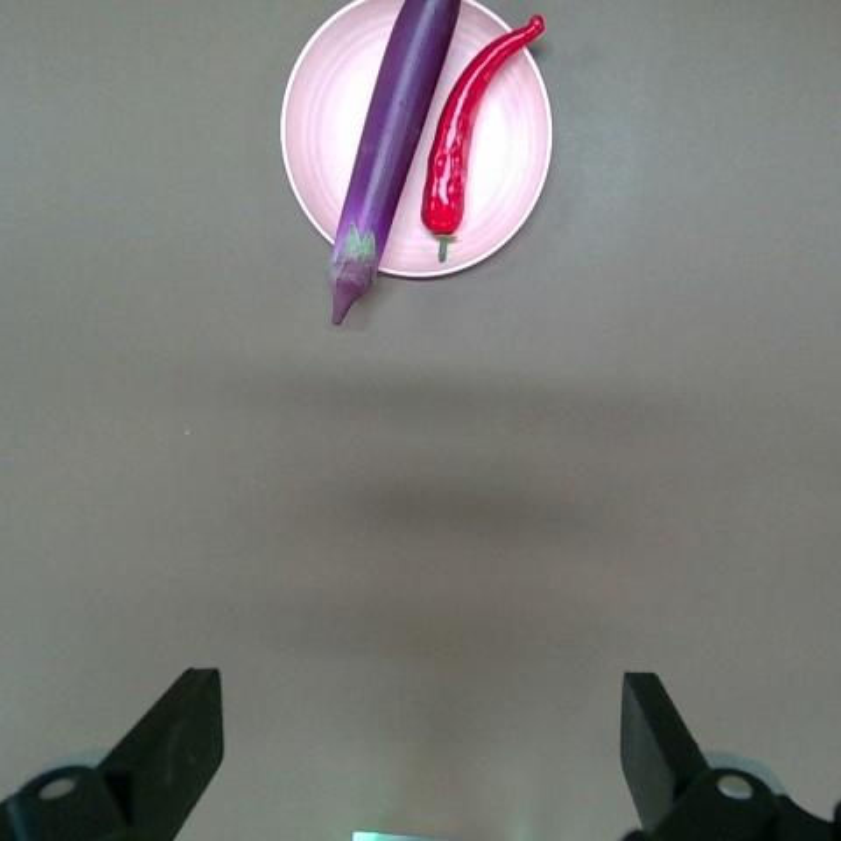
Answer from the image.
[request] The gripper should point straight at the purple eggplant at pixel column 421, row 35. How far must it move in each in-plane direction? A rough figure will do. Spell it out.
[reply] Left: two centimetres, then up: thirty centimetres
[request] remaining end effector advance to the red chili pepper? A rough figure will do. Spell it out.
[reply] Thirty-six centimetres
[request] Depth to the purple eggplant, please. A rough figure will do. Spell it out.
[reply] Forty-five centimetres
